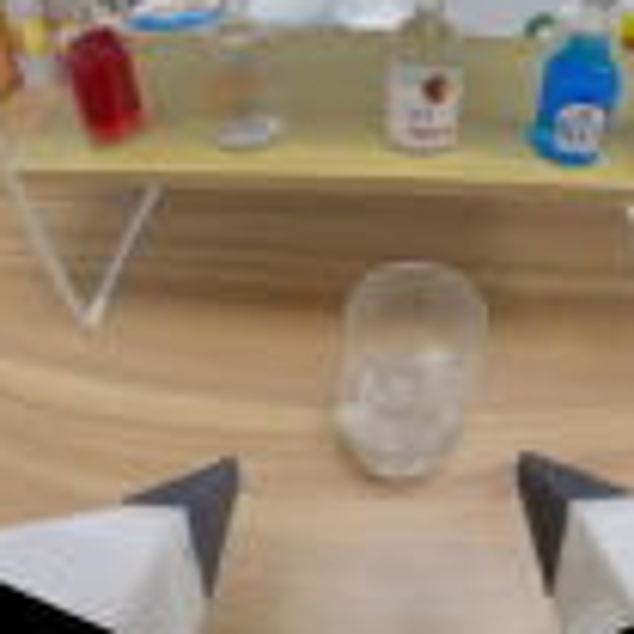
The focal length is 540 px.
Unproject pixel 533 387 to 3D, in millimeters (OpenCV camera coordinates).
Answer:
(148, 54, 349)

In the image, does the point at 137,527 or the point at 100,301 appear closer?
the point at 137,527

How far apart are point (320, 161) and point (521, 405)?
0.212 m

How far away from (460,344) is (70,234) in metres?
0.387

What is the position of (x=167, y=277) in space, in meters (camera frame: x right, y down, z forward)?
(-0.126, -0.030, 0.438)

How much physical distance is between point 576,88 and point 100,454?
36.1 centimetres

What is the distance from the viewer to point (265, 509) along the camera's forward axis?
0.313 meters

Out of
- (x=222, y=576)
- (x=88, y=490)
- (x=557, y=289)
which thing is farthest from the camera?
(x=557, y=289)

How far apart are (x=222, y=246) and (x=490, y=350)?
0.239 meters

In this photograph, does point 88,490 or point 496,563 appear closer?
point 496,563

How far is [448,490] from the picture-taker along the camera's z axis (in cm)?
31.1

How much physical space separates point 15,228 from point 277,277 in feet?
0.963

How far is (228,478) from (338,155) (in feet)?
0.611

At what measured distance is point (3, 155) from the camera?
0.267 m

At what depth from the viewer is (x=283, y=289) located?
421 mm

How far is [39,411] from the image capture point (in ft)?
1.170

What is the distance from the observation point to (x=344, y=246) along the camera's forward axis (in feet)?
1.470

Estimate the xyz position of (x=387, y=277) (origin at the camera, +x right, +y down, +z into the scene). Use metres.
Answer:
(0.032, -0.018, 0.246)

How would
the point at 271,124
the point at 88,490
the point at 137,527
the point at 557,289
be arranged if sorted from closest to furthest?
the point at 137,527 → the point at 271,124 → the point at 88,490 → the point at 557,289

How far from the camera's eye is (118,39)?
24.8cm

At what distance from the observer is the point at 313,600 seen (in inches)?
10.78

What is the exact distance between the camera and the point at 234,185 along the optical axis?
269 millimetres

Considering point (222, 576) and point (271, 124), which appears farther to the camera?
point (222, 576)
